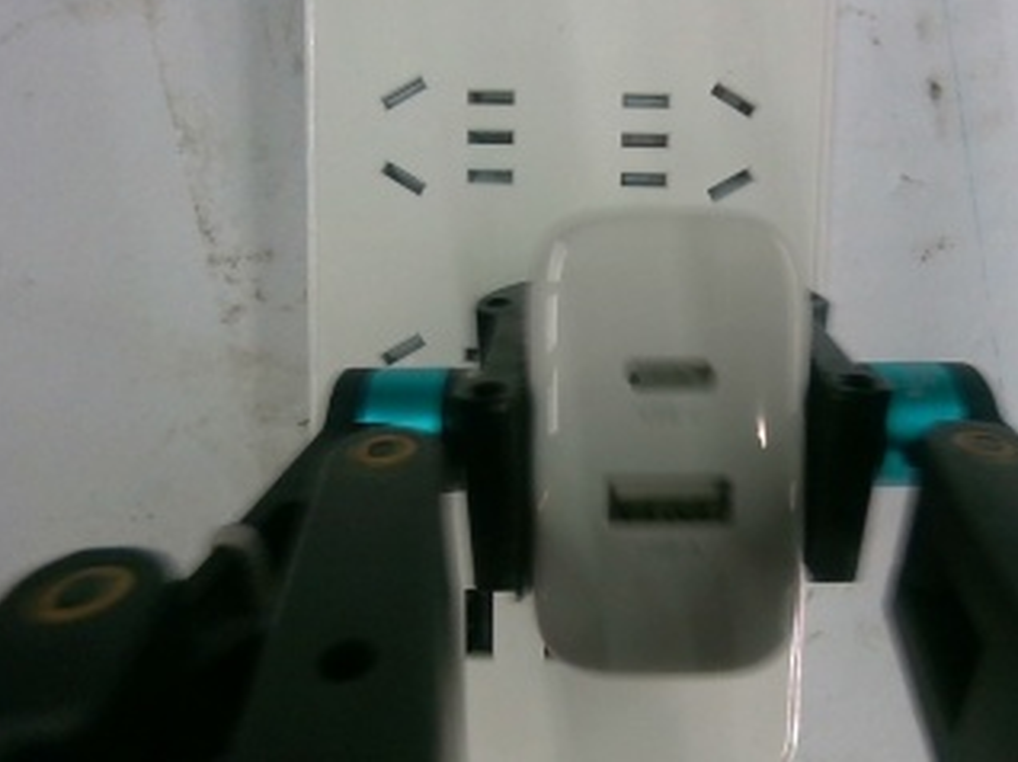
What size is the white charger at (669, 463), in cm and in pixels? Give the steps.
True size ≈ 6.0 cm
Edges: (669, 212), (669, 670)
Size in pixels = 670 - 212 = 458 px
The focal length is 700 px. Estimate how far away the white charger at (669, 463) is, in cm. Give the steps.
Distance from the camera = focal length × true size / size in pixels = 700 × 6.0 / 458 = 9.2 cm
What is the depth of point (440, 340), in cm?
11.7
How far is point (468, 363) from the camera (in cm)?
11.7
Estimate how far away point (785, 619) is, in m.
0.092
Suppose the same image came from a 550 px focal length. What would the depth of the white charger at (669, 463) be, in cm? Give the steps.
Distance from the camera = focal length × true size / size in pixels = 550 × 6.0 / 458 = 7.2 cm
